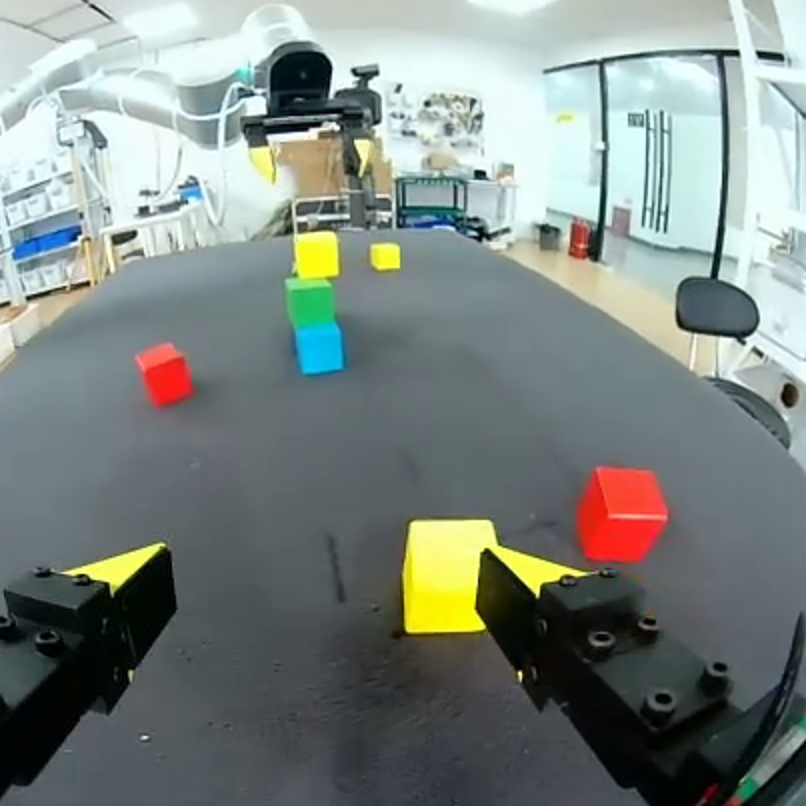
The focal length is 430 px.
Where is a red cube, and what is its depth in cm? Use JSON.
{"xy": [623, 517], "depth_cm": 13.5}
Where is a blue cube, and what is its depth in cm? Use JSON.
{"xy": [321, 357], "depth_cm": 29.7}
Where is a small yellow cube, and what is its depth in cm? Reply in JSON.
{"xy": [383, 257], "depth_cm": 53.0}
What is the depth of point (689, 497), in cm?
16.7
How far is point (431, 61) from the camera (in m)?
3.332
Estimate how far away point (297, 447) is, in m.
0.230
